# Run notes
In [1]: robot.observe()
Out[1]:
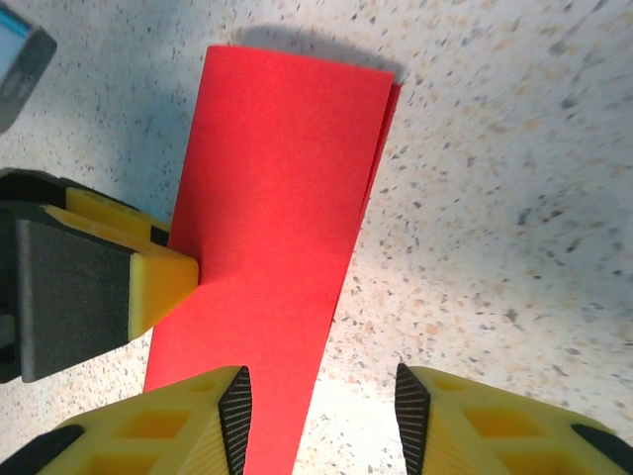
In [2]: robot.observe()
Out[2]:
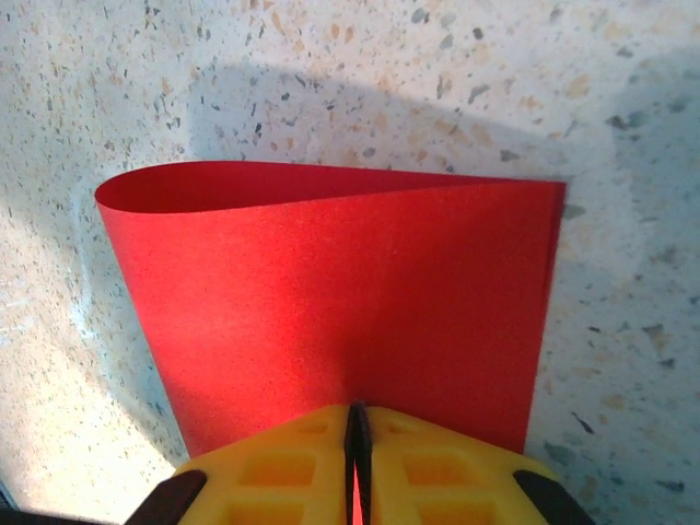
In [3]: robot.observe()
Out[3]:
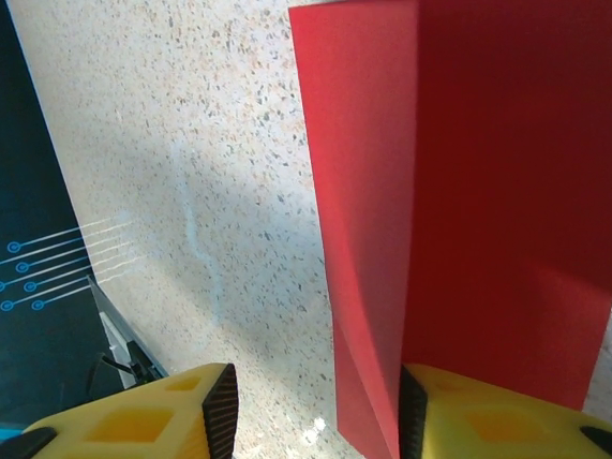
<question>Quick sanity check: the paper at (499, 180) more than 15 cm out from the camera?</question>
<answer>No.</answer>
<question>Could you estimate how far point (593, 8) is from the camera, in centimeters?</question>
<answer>7.5</answer>
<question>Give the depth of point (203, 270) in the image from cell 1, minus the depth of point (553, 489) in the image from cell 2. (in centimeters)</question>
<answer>12.1</answer>
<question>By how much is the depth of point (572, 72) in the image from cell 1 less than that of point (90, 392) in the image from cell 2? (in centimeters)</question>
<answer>8.2</answer>
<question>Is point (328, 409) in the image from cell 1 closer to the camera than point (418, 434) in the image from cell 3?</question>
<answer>No.</answer>
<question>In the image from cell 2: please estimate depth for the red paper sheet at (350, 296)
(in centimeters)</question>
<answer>8.2</answer>
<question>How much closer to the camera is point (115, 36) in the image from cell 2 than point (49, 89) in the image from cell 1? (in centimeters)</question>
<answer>15.7</answer>
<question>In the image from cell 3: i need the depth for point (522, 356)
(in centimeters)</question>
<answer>11.2</answer>
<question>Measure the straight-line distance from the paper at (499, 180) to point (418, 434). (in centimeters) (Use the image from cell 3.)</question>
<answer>5.8</answer>
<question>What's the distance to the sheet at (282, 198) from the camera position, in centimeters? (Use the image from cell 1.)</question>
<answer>16.1</answer>
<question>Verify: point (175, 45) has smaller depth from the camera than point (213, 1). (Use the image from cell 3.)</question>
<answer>No.</answer>
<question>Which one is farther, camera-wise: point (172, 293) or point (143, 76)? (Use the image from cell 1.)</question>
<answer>point (143, 76)</answer>
